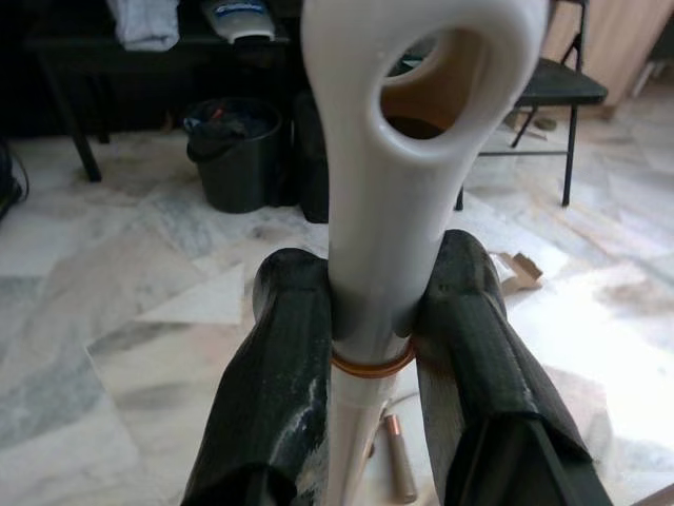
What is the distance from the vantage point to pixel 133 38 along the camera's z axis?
3.551 ft

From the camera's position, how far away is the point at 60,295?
102.5cm

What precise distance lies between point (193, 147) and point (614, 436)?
1.21 m

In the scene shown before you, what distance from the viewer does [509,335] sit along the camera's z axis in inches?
2.64

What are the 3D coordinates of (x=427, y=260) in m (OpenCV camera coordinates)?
(0.015, 0.002, 0.077)

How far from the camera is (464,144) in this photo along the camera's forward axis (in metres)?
0.07

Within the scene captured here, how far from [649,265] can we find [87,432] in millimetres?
1506

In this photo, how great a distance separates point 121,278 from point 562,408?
1.17 meters

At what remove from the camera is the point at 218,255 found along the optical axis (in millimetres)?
1160

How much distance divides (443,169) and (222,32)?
4.216 ft

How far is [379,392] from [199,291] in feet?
3.31

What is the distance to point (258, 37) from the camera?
46.33 inches

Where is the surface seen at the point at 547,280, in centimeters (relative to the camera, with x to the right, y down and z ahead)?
(56.8, 8.0, 118.7)

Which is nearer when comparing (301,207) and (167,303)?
(167,303)

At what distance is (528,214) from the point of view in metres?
1.40

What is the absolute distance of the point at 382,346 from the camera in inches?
3.64

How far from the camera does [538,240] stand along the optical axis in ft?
4.29

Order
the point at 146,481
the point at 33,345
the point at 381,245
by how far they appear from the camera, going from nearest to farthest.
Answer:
the point at 381,245 < the point at 146,481 < the point at 33,345

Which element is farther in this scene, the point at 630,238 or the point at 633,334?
the point at 630,238

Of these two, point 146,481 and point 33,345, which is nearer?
point 146,481

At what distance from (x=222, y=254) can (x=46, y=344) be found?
0.44 meters

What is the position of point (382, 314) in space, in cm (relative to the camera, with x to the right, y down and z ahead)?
(0.8, 1.2, 8.3)

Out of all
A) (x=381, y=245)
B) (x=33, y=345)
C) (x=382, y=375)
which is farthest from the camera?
(x=33, y=345)
